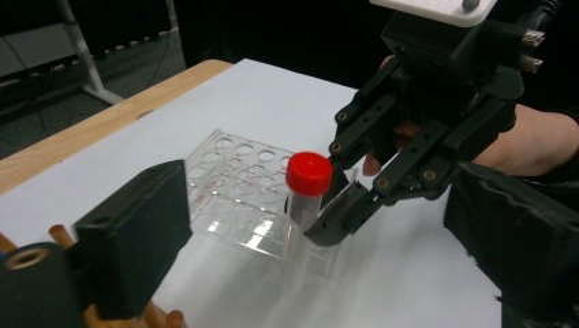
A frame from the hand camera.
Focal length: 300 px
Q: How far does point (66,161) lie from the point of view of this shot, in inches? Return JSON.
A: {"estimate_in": 14.7}
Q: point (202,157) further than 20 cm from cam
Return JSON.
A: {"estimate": true}
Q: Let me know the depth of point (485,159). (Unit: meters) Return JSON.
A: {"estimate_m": 0.175}
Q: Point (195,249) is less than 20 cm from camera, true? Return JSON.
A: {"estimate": false}
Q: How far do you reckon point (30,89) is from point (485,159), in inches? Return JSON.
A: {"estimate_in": 89.5}
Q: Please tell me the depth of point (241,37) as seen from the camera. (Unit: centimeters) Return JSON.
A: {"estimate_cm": 142.8}
